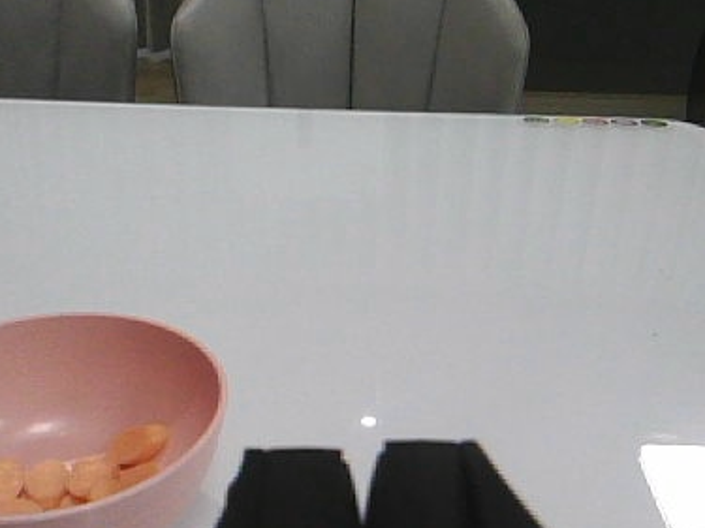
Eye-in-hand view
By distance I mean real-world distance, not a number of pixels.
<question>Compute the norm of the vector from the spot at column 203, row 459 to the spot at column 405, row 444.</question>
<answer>~22.9 cm.</answer>
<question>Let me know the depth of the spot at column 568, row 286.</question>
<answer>~58.5 cm.</answer>
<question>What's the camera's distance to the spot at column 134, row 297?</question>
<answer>~54.8 cm.</answer>
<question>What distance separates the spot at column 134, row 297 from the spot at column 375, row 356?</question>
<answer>~15.2 cm.</answer>
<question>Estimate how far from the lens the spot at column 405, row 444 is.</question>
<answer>~11.6 cm.</answer>
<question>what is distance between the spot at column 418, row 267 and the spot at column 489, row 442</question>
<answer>~18.6 cm.</answer>
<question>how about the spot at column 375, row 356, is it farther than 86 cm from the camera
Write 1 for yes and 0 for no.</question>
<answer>0</answer>
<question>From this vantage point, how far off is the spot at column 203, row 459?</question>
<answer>~33.2 cm.</answer>
